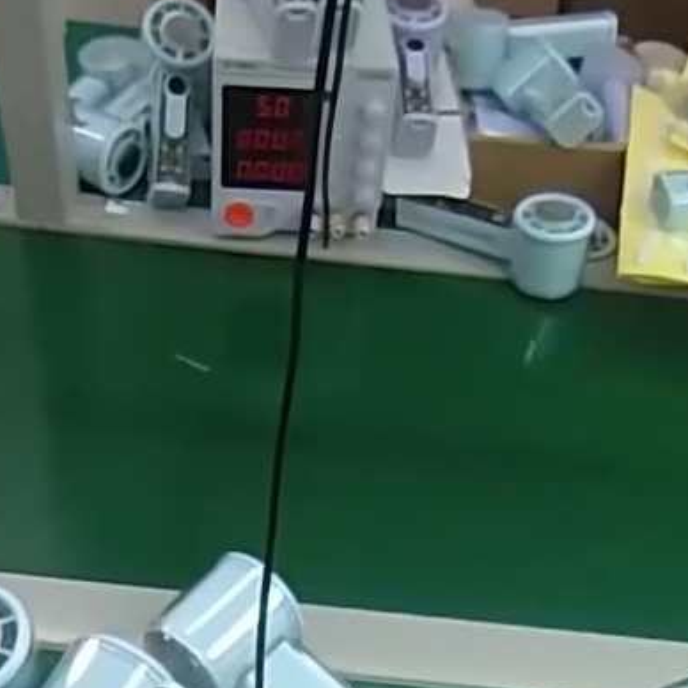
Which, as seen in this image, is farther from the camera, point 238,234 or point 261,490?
point 261,490

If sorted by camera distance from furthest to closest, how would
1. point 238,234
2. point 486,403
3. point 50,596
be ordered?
point 486,403 → point 238,234 → point 50,596

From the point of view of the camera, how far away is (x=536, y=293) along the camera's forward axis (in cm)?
76.6

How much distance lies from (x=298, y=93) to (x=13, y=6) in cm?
19.3

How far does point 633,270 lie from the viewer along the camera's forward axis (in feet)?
2.356

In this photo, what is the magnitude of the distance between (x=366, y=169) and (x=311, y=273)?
0.129 metres

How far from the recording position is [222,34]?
72.8cm

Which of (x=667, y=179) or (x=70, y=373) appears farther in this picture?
(x=70, y=373)

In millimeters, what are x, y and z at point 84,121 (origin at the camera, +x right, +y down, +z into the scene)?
(-196, -168, 766)

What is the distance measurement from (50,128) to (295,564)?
0.452 meters

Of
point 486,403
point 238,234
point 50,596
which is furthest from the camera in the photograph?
point 486,403

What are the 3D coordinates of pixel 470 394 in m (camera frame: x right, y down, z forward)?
(0.110, 0.044, 0.878)

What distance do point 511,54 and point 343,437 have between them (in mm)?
377

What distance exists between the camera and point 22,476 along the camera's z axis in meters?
0.957

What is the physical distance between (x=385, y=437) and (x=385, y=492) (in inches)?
2.28

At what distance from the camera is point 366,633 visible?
506mm

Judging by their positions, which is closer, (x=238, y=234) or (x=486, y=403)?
(x=238, y=234)

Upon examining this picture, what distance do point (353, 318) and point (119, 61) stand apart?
30.2 centimetres

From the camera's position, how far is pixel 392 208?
2.682 ft

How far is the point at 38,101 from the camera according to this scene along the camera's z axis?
0.707 metres

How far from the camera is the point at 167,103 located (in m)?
0.799

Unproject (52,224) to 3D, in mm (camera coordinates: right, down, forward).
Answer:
(-222, -91, 775)

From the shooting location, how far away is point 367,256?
83.2 cm
